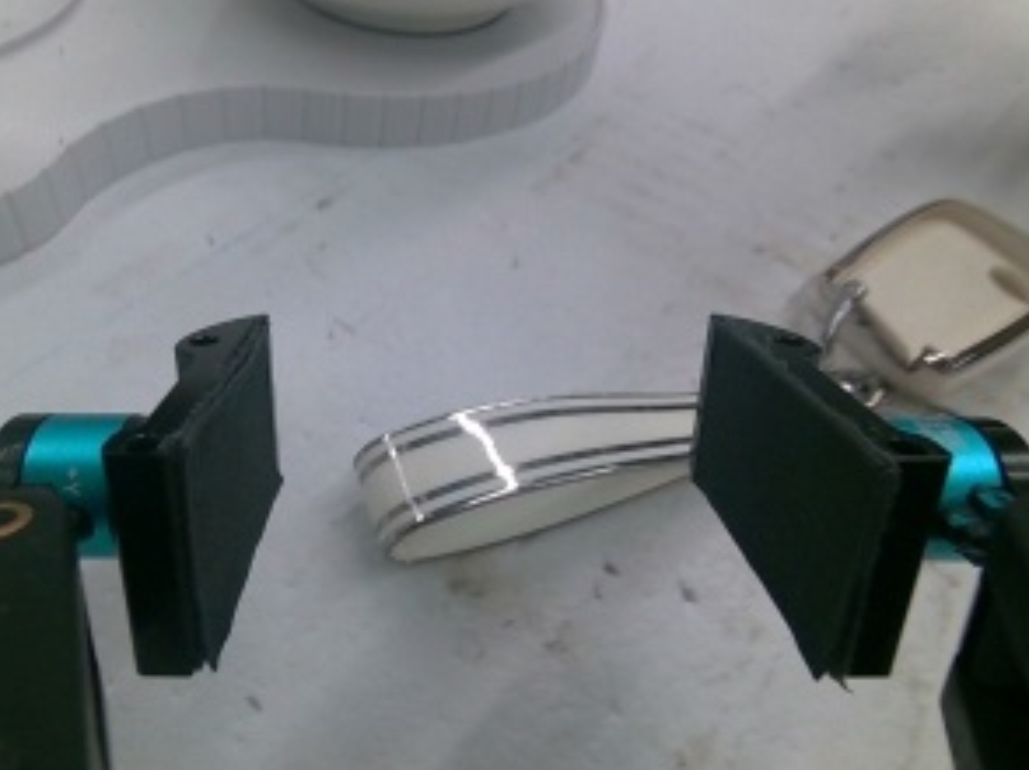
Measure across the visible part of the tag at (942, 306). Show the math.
Physical span ≈ 4.1 cm
Opposite edges: (876, 235), (993, 361)
Apparent span = √((993 - 876)² + (361 - 235)²) = 172 px
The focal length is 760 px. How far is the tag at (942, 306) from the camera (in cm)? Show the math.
Depth = focal length × physical span / apparent span = 760 × 4.1 / 172 = 18.1 cm
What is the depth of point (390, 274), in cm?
17.4
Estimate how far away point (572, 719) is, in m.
0.12
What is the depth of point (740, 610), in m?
0.13
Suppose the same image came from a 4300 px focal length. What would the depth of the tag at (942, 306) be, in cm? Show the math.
Depth = focal length × physical span / apparent span = 4300 × 4.1 / 172 = 102.5 cm
